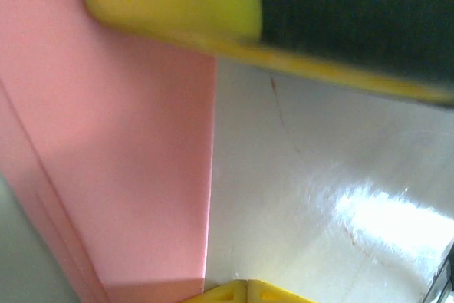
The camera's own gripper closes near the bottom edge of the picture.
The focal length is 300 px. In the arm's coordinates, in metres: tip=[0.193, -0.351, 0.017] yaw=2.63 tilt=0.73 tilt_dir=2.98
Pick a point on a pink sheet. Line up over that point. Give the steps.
Pink sheet: pixel (104, 110)
Going straight down, the gripper lands at: (243, 293)
Error right in the picture: about -0.036 m
Error up in the picture: about 0.056 m
Picture right, in the arm's axes = (cos(yaw), sin(yaw)) = (cos(2.63), sin(2.63)) = (-0.872, 0.490)
Picture up, in the arm's axes = (-sin(yaw), cos(yaw)) = (-0.490, -0.872)
Move = error right * picture right + error up * picture up = -0.036 * (-0.872, 0.490) + 0.056 * (-0.490, -0.872) = (0.004, -0.066) m
Target = tip + move = (0.193, -0.351) + (0.004, -0.066) = (0.197, -0.417) m
Length of the move = sqrt(0.004^2 + (-0.066)^2) = 0.066 m
Lined up to begin with (within 0.02 m)? 0.066 >= 0.02, so no
